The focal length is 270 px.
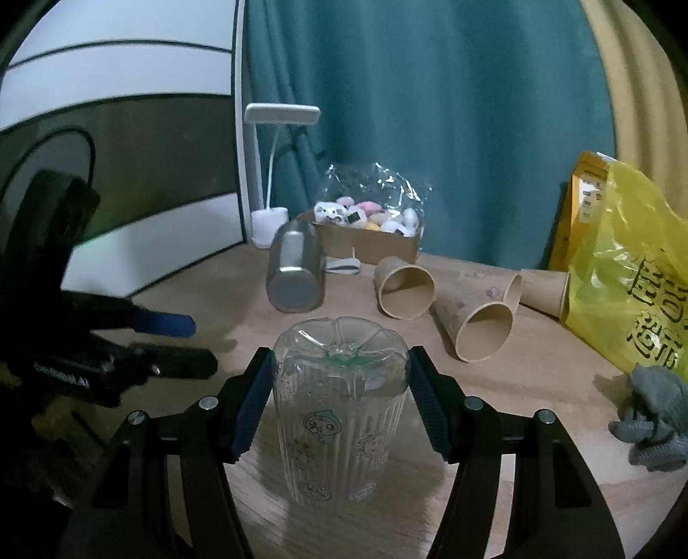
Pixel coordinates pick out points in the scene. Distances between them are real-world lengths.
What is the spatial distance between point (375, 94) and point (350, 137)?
110mm

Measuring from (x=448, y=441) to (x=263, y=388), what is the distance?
0.07 meters

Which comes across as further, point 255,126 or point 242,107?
point 255,126

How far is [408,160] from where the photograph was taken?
1.594 ft

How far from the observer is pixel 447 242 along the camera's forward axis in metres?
0.53

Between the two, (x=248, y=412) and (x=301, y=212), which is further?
(x=301, y=212)

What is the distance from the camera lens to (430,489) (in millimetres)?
132

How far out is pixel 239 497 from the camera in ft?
0.42

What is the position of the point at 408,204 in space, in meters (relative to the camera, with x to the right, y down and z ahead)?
(0.129, -0.147, 0.479)

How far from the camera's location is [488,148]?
0.40 metres

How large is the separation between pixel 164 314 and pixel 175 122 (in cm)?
42.9

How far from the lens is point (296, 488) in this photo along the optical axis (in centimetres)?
11.0

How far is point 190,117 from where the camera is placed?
396mm

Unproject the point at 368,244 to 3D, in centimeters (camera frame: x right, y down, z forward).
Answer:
(5.0, -6.6, 46.9)

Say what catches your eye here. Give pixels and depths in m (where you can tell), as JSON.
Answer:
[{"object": "grey glove", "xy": [649, 422]}, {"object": "steel tumbler", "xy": [295, 275], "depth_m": 0.312}, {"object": "wooden table", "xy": [538, 387], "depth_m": 0.195}, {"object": "clear ribbed plastic cup", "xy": [340, 413]}, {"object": "white desk lamp", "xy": [271, 172], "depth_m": 0.565}, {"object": "yellow plastic bag", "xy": [632, 293]}]

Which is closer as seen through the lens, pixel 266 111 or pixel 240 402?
pixel 240 402

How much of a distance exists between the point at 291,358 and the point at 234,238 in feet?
1.83

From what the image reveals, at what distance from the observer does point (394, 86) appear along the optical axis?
1.355ft
